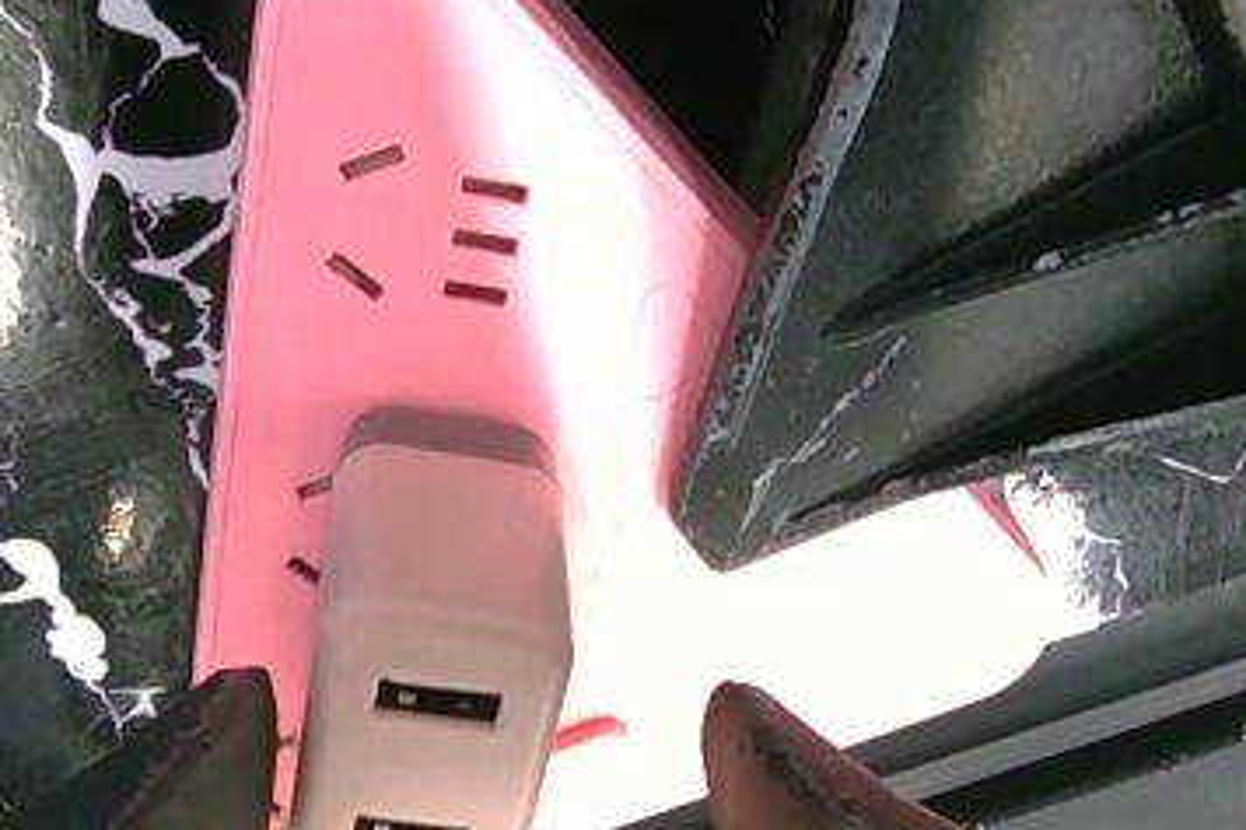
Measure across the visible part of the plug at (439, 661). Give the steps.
Physical span ≈ 2.6 cm
Endpoints: (315, 645), (568, 679)
Apparent span = sqrt((568 - 315)^2 + (679 - 645)^2) = 255 px
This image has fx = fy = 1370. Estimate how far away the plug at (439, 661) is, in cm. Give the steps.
Distance from the camera = focal length * physical span / apparent span = 1370 * 2.6 / 255 = 14.0 cm
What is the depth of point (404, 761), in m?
0.142
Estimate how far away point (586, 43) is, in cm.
15.6
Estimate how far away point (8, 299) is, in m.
0.186
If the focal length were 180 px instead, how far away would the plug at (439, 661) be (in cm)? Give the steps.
Distance from the camera = focal length * physical span / apparent span = 180 * 2.6 / 255 = 1.8 cm
